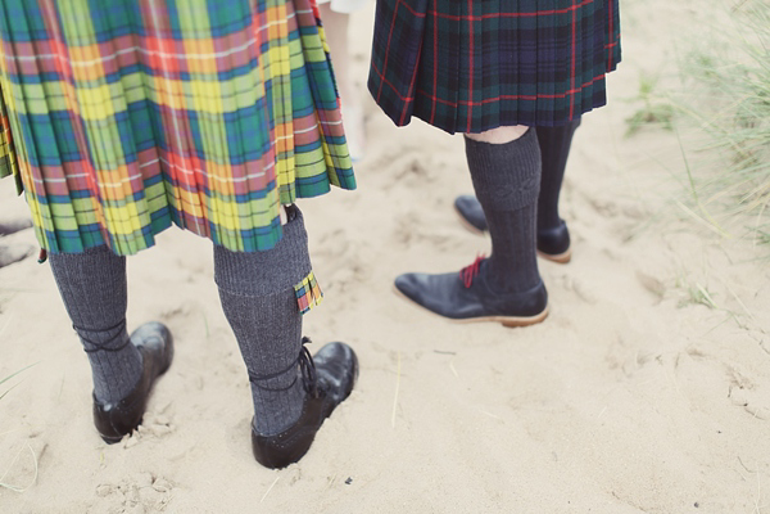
Q: does the grey wool knee sock near x=268, y=320 sit closer to the lens than the shoe toe cap near x=338, y=369 does
A: Yes
Q: Tell me if the shoe sole near x=492, y=319 is beyond 2.4 metres from the camera.
A: No
Q: Depth of the black leather shoe near x=474, y=297 from the viewer? Use a full sentence.
A: The camera's distance to the black leather shoe near x=474, y=297 comes out to 1.92 metres.
Q: Estimate how far from the lens the spot at pixel x=170, y=4 is. Use a full sentence.
A: Measured from the camera, the spot at pixel x=170, y=4 is 1.24 metres away.
Q: Is the spot at pixel x=764, y=377 nearer than 1.3 metres to the camera or not?
A: No
